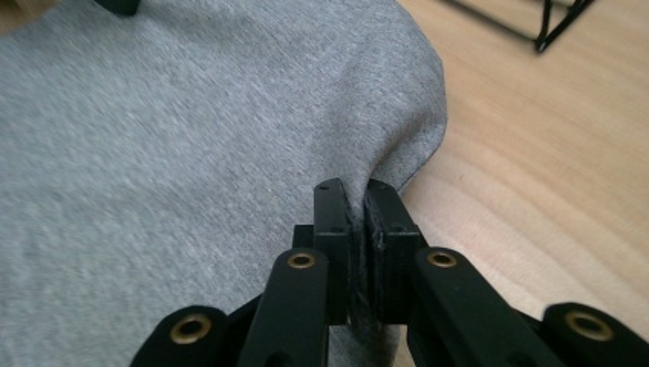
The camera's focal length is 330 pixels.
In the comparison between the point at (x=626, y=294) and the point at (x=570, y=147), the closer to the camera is the point at (x=626, y=294).
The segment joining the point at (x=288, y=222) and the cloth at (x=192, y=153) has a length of 59 millimeters.
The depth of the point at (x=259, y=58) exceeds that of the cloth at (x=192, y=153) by 22 millimeters.
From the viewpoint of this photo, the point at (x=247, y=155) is 143 millimeters away.
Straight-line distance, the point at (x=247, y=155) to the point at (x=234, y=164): 7 millimeters.
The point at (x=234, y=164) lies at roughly 141 millimeters from the camera.
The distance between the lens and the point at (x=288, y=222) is 123 millimeters.
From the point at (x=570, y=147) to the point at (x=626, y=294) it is 60 millimeters.
